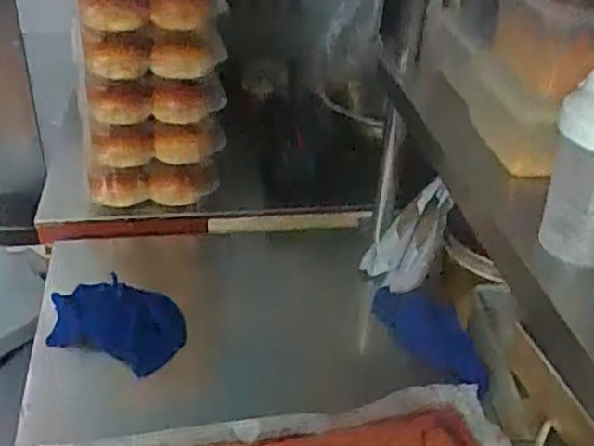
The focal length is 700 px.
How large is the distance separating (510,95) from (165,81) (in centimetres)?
53.4

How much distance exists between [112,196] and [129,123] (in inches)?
4.74

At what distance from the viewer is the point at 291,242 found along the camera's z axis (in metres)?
1.214

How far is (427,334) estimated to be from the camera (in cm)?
110.2

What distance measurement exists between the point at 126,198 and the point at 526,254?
0.694 m

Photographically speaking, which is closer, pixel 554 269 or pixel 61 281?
pixel 554 269

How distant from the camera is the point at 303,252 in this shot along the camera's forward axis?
48.43 inches

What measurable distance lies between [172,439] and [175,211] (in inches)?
18.33

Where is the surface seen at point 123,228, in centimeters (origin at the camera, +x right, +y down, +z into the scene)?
(-28.8, 0.9, 118.6)

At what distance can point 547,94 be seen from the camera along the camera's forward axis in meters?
0.699

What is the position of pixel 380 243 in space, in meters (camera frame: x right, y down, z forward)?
(0.131, 0.033, 1.090)

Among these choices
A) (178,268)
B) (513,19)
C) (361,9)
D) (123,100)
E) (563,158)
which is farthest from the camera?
(361,9)

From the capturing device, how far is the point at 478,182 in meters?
0.866

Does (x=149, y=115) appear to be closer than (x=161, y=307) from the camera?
No

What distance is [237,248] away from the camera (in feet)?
3.894

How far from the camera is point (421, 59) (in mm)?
1025

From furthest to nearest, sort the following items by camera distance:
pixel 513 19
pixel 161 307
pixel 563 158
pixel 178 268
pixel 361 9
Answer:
1. pixel 361 9
2. pixel 178 268
3. pixel 161 307
4. pixel 513 19
5. pixel 563 158

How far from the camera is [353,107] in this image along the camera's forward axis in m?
1.317

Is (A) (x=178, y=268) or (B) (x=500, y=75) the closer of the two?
(B) (x=500, y=75)

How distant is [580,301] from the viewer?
25.56 inches

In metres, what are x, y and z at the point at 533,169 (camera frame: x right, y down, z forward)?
(0.249, -0.056, 0.730)

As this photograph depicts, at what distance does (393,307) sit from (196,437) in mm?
414

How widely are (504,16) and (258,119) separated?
1.401 feet
